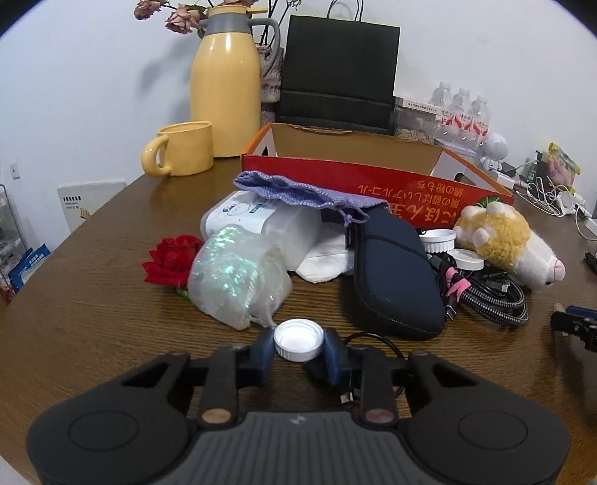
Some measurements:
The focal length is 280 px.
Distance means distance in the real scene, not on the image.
For the log: distance between point x=207, y=259 and point x=272, y=305? The distance separating point x=207, y=259 and point x=272, y=305 is roughly 4.7 cm.
Find the depth of point x=438, y=243. From the viewpoint of this photo, point x=438, y=243 is 24.8 cm away.
Looking at this photo, what's the depth of point x=272, y=305? Point x=272, y=305 lies at roughly 16.0 cm from the camera.
